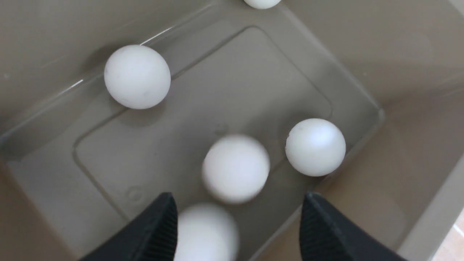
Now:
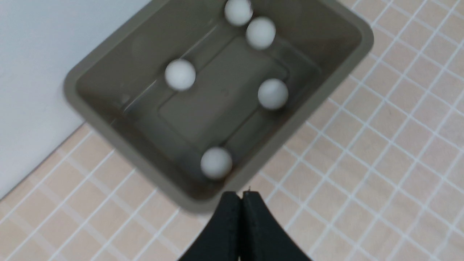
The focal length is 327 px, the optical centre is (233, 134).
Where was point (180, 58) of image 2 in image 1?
[141, 44]
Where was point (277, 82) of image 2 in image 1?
[330, 129]
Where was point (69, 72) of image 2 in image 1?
out of view
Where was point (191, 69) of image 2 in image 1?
[163, 68]
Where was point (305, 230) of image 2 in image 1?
out of view
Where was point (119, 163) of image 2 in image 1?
out of view
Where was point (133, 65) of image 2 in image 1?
[26, 35]
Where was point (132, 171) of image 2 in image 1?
out of view
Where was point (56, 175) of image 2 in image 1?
out of view
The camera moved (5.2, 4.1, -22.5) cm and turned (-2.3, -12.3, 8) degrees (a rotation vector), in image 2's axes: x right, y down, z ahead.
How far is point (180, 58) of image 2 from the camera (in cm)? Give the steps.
Match in image 1: (141, 44)
Lens distortion: small
Corrected for the turn = (141, 44) rotated by (2.3, 12.3, -8) degrees = (201, 42)
Shift in x = 201 - 180 = 21 px
Pixels from centre = 201 - 233 = -32 px
Depth = (focal length × move right - pixels from centre × move ahead) / shift = (327 × 5.2 - (-32) × (-22.5)) / 21 = (1700.4 - 720) / 21 = 980.4 / 21 = 46.7 cm
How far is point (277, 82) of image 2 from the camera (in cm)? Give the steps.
Match in image 1: (330, 129)
Lens distortion: small
Corrected for the turn = (330, 129) rotated by (2.3, 12.3, -8) degrees = (410, 95)
Shift in x = 410 - 277 = 133 px
Pixels from centre = 410 - 233 = 177 px
Depth = (focal length × move right - pixels from centre × move ahead) / shift = (327 × 5.2 - 177 × (-22.5)) / 133 = (1700.4 - (-3982.5)) / 133 = 5682.9 / 133 = 42.7 cm
